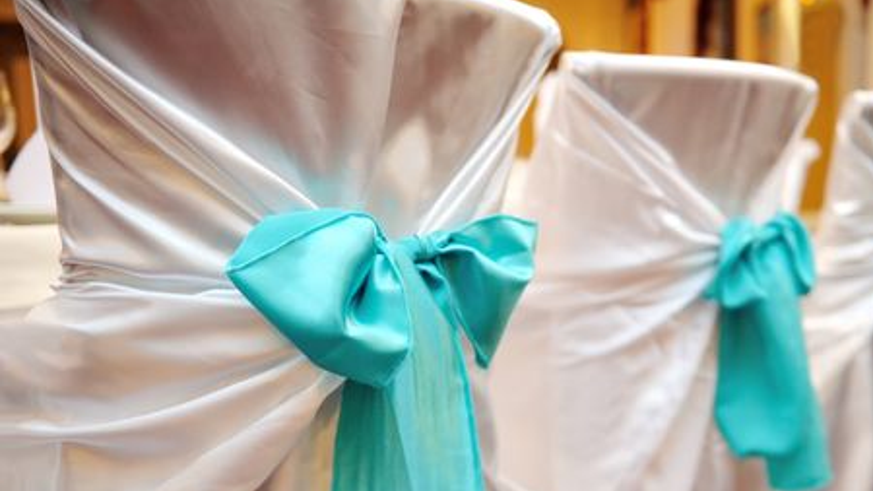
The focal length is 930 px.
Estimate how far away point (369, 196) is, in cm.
81.1
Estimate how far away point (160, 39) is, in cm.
72.4
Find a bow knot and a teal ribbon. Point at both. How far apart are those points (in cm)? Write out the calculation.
Bow knot: at (394, 408), depth ≈ 76.6 cm
Teal ribbon: at (769, 352), depth ≈ 113.9 cm
Gap in the image plane ≈ 41.4 cm
Depth gap = 113.9 - 76.6 = 37.3 cm
Distance = √(gap in the image plane² + depth gap²) = √(41.4² + 37.3²) = 55.7 cm
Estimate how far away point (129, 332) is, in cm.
76.1
